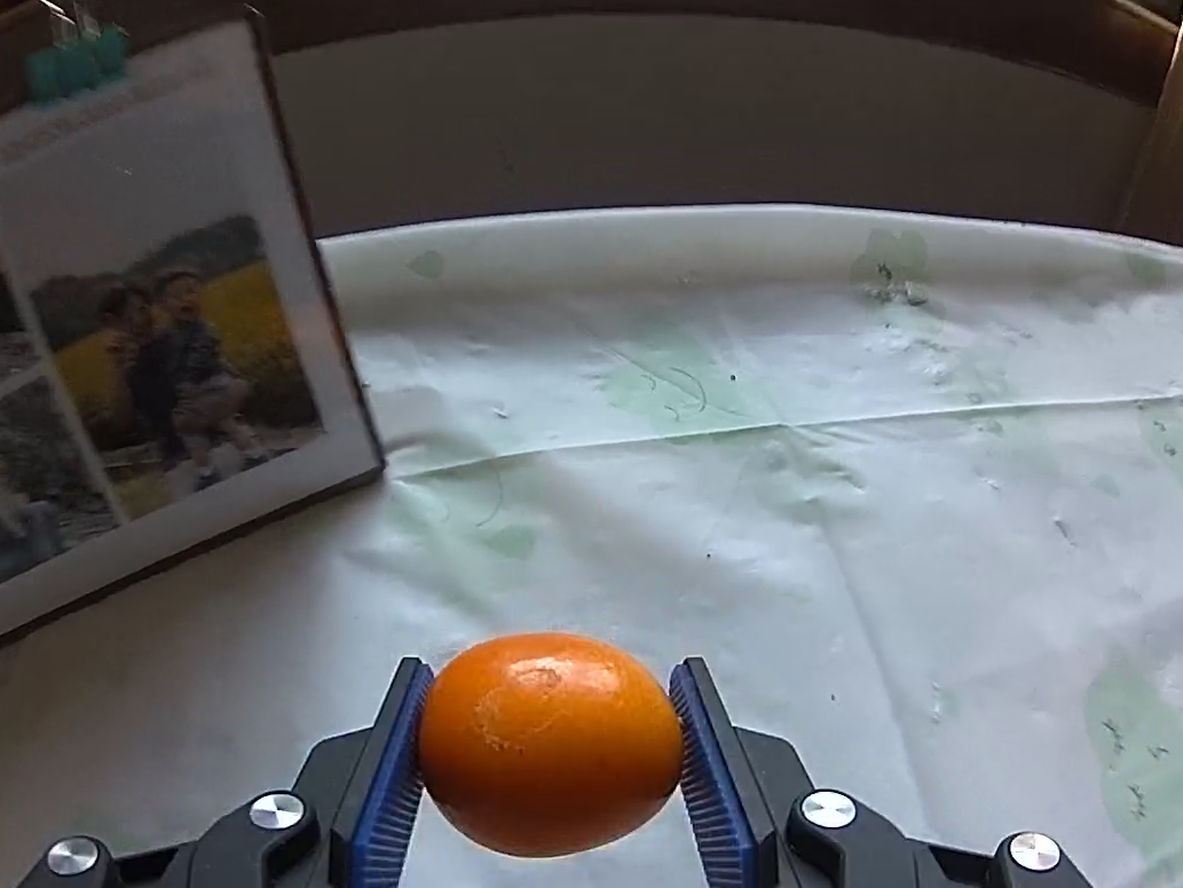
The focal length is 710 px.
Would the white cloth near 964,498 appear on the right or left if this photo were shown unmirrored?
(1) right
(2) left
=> 1
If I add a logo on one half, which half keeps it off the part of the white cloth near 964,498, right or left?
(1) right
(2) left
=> 2
